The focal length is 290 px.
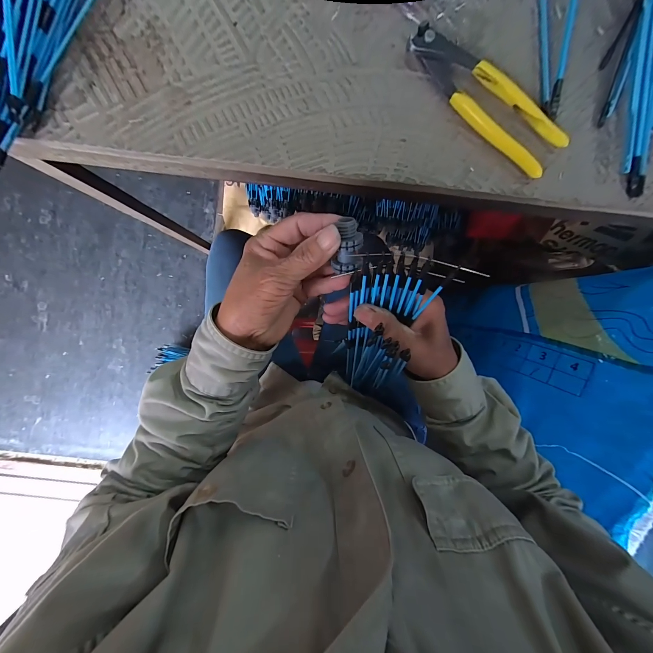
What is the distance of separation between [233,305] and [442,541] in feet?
0.68

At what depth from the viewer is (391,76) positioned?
264mm

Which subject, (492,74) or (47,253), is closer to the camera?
(492,74)

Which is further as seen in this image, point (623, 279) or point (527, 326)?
point (527, 326)

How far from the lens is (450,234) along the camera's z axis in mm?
757

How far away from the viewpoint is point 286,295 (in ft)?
0.70

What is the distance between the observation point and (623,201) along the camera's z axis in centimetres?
26.7

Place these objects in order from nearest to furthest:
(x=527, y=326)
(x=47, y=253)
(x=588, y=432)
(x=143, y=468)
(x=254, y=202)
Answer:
(x=143, y=468), (x=588, y=432), (x=527, y=326), (x=254, y=202), (x=47, y=253)

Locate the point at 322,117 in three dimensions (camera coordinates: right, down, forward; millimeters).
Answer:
(-4, -193, 264)

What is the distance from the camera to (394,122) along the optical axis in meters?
0.27

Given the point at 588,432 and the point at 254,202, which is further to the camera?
the point at 254,202

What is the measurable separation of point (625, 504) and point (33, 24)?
719 millimetres

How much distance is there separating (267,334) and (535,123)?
302 millimetres

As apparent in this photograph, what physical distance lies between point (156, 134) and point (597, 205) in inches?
16.23

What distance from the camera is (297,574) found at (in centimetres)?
15.0

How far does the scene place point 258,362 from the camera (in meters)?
0.23

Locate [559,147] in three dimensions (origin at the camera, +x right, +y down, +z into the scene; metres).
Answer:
(0.212, -0.164, 0.262)

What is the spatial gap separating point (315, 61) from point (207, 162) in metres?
0.13

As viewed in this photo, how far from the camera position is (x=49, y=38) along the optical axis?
9.61 inches

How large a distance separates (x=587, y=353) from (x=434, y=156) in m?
0.39

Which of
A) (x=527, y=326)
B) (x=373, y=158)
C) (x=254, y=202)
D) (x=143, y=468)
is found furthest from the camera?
(x=254, y=202)

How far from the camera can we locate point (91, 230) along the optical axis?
0.96 meters

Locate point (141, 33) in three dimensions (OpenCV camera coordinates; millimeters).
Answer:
(-166, -262, 257)
